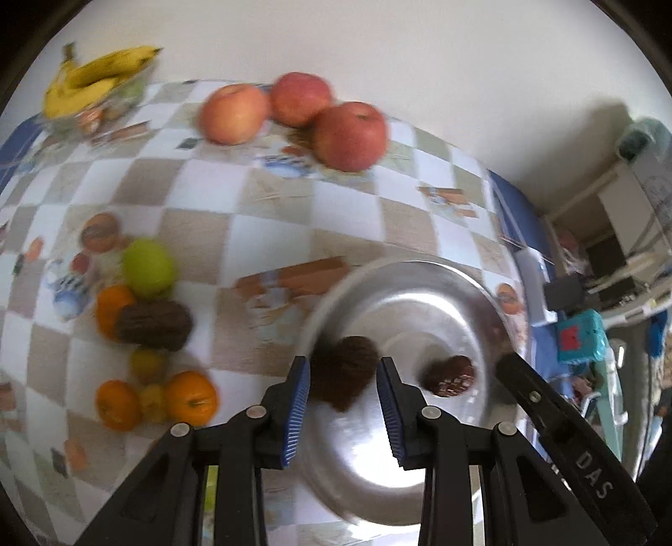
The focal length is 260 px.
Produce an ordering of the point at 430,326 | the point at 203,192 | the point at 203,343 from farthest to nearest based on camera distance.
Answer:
the point at 430,326
the point at 203,192
the point at 203,343

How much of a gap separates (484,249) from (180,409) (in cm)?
34.2

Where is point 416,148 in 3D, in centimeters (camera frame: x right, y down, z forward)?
(10.8, -20.7, 31.1)

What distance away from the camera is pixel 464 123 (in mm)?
317

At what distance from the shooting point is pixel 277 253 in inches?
7.71

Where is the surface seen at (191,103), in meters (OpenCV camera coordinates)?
(-0.192, -0.247, 0.223)

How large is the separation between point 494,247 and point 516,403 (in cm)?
20.0

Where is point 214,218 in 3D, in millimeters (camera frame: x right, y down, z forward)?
(-102, -63, 186)

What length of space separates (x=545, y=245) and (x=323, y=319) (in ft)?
1.644

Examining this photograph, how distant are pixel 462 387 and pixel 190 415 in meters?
0.201

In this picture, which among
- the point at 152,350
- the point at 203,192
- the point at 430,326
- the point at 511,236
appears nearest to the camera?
the point at 152,350

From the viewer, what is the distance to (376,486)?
6.46 inches

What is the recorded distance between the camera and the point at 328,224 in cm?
21.7

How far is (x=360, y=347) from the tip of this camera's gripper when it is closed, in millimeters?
40

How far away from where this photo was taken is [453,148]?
33.7cm

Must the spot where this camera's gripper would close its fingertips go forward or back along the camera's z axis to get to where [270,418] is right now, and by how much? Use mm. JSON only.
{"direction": "back", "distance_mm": 56}

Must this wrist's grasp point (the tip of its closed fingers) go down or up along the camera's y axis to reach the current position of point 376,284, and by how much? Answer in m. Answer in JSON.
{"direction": "up", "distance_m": 0.043}

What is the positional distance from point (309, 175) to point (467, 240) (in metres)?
0.193

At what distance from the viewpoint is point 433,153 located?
0.319m

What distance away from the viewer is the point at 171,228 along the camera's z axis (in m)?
0.172

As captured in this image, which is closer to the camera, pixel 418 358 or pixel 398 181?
pixel 418 358

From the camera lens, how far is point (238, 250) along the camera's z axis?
18.7 cm

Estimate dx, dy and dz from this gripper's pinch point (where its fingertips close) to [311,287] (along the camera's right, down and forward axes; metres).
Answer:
(-0.021, -0.041, 0.068)

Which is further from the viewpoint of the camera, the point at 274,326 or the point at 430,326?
the point at 430,326

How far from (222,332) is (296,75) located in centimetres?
27.6

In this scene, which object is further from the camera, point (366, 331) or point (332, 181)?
point (332, 181)

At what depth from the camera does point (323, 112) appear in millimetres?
236
